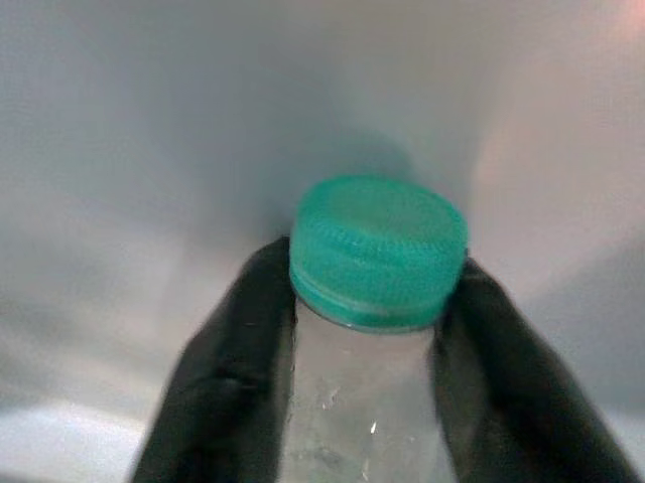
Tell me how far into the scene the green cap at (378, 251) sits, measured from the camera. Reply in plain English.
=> The z-distance from the camera to the green cap at (378, 251) is 6.9 centimetres.
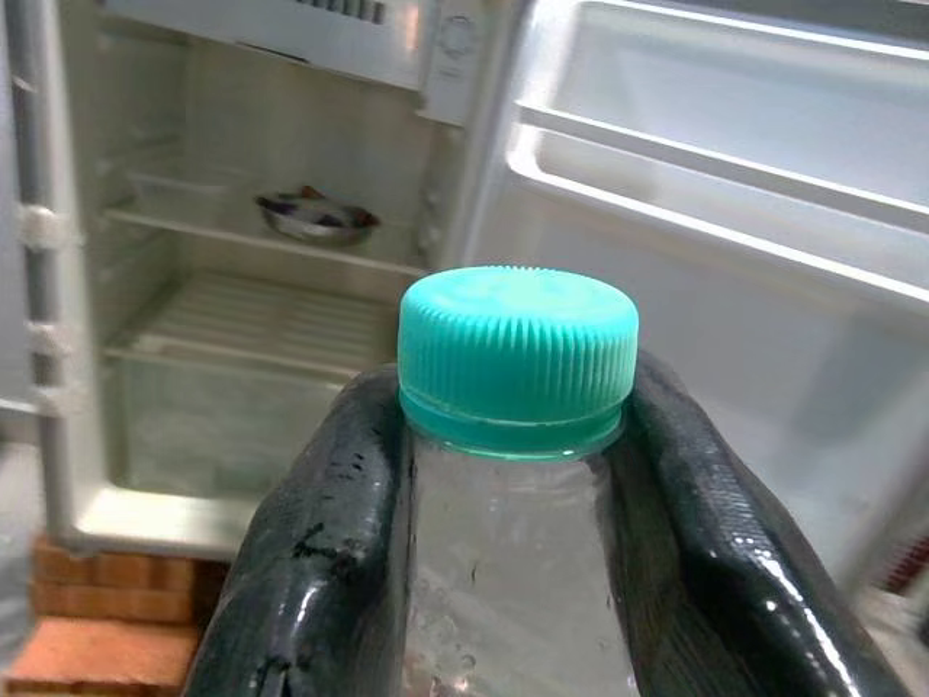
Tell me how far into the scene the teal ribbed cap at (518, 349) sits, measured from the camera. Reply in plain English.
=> The z-distance from the camera to the teal ribbed cap at (518, 349) is 6.5 centimetres.
